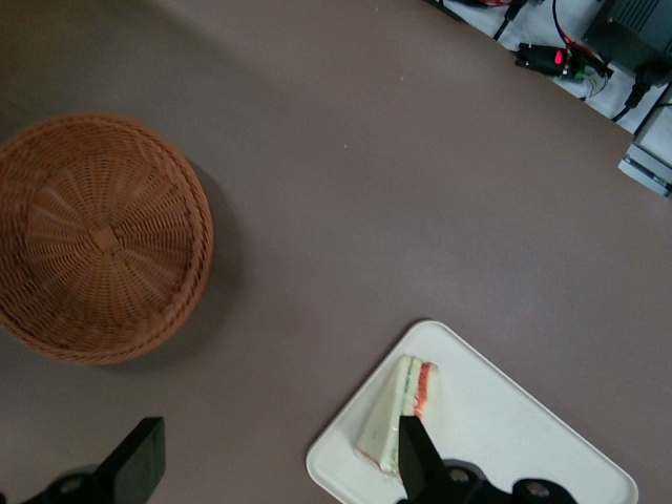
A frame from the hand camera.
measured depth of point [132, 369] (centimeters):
52.2
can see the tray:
yes
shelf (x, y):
no shelf in this image
